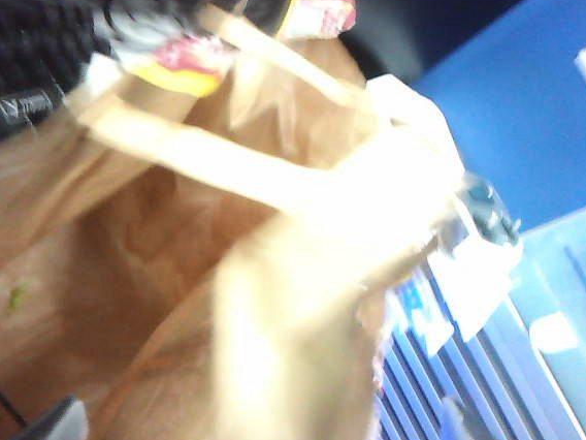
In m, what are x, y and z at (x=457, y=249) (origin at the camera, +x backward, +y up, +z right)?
(-0.660, -0.042, 0.233)

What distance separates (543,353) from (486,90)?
54.1 cm

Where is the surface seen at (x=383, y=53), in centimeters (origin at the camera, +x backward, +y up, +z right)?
(-75.3, 26.9, 14.6)

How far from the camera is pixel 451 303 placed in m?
0.66

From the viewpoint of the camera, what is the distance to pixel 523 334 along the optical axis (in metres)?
0.94

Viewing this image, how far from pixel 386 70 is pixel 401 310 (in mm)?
405

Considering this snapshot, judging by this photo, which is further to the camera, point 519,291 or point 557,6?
point 519,291

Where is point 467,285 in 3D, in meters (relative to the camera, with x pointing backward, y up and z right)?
(-0.677, -0.095, 0.254)

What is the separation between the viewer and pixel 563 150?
0.77 metres

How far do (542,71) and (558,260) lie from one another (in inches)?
14.38

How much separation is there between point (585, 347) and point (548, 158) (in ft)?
1.29

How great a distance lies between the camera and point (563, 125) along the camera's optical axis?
764mm

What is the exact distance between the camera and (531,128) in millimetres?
789

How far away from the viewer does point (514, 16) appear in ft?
2.50

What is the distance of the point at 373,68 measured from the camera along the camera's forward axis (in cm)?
78.8

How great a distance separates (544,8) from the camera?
73.5 centimetres

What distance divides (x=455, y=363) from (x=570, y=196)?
450 millimetres

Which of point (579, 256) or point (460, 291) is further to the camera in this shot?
point (579, 256)

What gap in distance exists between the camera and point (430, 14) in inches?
27.63

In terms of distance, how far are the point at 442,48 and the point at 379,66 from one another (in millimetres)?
116
